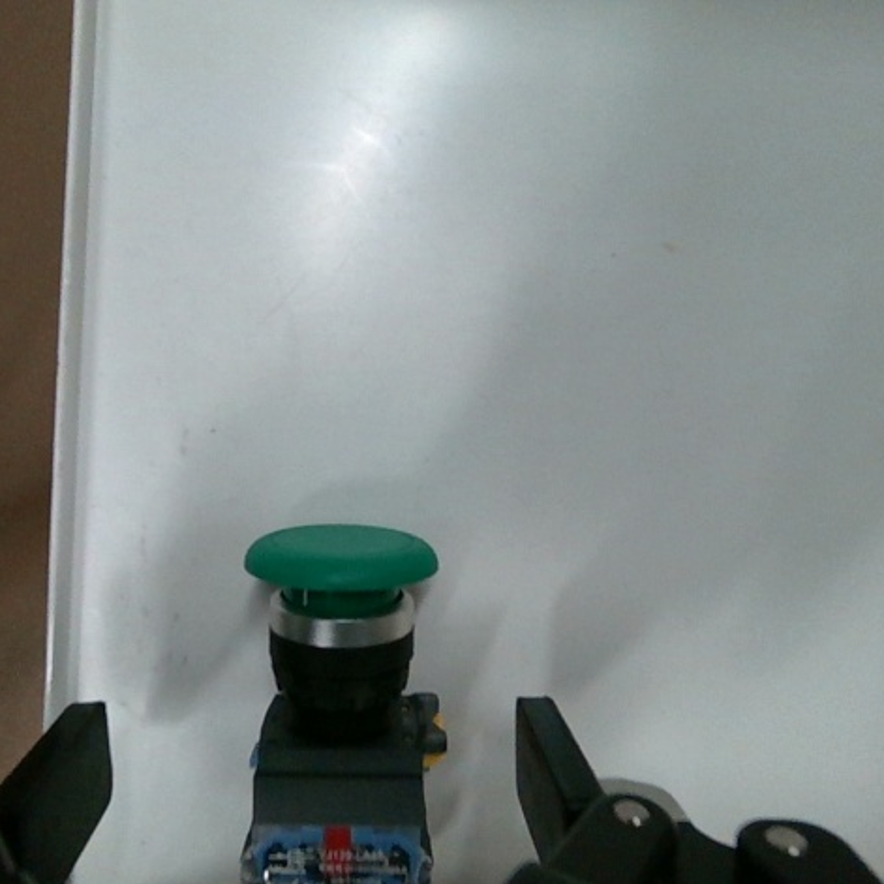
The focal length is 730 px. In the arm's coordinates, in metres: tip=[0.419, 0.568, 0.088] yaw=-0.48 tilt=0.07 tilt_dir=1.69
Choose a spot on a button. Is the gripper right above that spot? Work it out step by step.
Button: at (338, 706)
Going straight down, the gripper lands at: (318, 694)
Offset right in the picture ~ 0.005 m
Offset up in the picture ~ -0.002 m
Picture right, in the arm's axes = (cos(yaw), sin(yaw)) = (cos(-0.48), sin(-0.48)) = (0.887, -0.462)
Picture up, in the arm's axes = (-sin(yaw), cos(yaw)) = (0.462, 0.887)
Move = offset right * picture right + offset up * picture up = 0.005 * (0.887, -0.462) + (-0.002) * (0.462, 0.887) = (0.004, -0.004) m
Goal = tip + move = (0.419, 0.568) + (0.004, -0.004) = (0.423, 0.564) m
Distance to move = sqrt(0.004**2 + (-0.004)**2) = 0.006 m
Lined up (within 0.02 m)? 0.006 < 0.02, so yes
